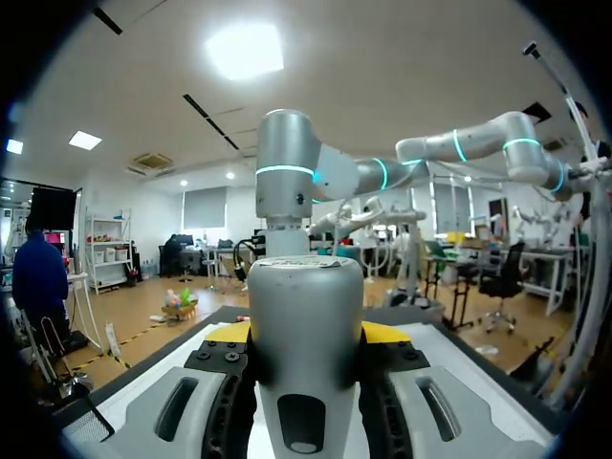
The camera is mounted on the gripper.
<question>I'm checking: the grey cylindrical inspection probe at <307, 296> further than 0.12 m from the camera?
1) Yes
2) No</question>
<answer>2</answer>
<question>I'm checking: the spot at pixel <201, 317> further than 5 m from the camera?
1) No
2) Yes</question>
<answer>1</answer>
<question>I'm checking: the spot at pixel <203, 259> further than 6.3 m from the camera?
1) No
2) Yes</question>
<answer>1</answer>
<question>I'm checking: the spot at pixel <377, 201> further than 3.1 m from the camera?
1) No
2) Yes</question>
<answer>1</answer>
<question>I'm checking: the spot at pixel <240, 84> further than 3 m from the camera?
1) No
2) Yes</question>
<answer>1</answer>
<question>I'm checking: the spot at pixel <178, 235> further than 7.9 m from the camera?
1) No
2) Yes</question>
<answer>1</answer>
